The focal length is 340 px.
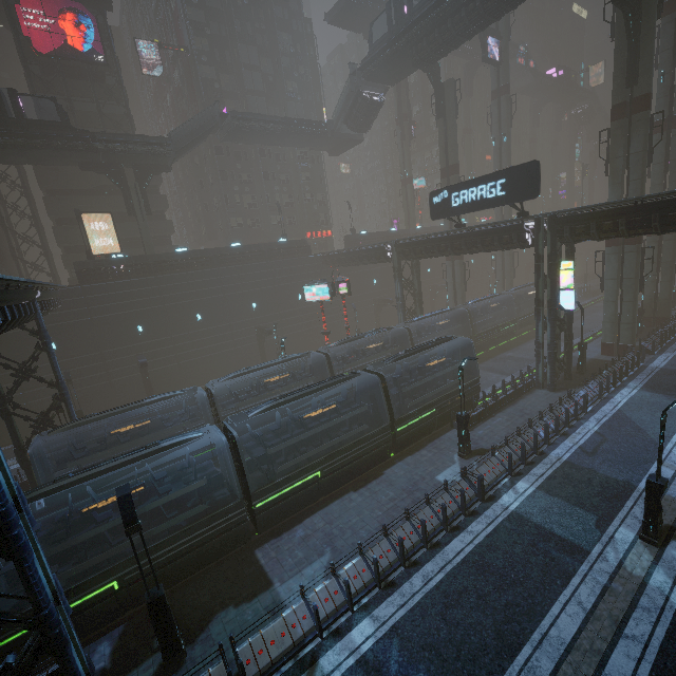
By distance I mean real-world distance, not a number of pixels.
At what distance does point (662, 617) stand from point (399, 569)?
7529 millimetres

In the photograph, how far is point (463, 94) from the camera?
6109 cm

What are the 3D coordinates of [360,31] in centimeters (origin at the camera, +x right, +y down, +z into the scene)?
(315, -4255, 4688)

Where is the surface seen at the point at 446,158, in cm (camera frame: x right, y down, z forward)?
(1170, -1935, 3653)

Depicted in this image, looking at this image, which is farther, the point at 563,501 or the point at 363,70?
the point at 363,70

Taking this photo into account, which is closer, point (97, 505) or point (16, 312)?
point (97, 505)

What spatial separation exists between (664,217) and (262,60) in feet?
171

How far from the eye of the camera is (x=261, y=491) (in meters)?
14.4

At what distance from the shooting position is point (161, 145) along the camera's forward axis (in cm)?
3234

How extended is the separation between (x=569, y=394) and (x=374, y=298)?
30165 millimetres

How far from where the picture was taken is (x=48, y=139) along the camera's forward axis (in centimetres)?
2780

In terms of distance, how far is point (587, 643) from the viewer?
9.31 metres

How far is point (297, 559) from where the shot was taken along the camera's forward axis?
524 inches

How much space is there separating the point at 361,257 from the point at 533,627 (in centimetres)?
3185

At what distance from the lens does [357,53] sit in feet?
261

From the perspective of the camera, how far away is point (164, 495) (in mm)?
12852

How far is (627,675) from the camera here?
8.57m

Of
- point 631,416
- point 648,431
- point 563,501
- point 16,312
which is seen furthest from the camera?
point 631,416

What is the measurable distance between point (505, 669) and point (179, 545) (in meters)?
11.1

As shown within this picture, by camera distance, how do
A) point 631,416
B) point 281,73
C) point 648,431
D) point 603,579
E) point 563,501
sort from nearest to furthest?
point 603,579 → point 563,501 → point 648,431 → point 631,416 → point 281,73

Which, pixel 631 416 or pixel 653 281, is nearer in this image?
pixel 631 416

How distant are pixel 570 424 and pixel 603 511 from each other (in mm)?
7131

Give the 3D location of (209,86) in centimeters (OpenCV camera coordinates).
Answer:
(-1607, -3154, 4231)
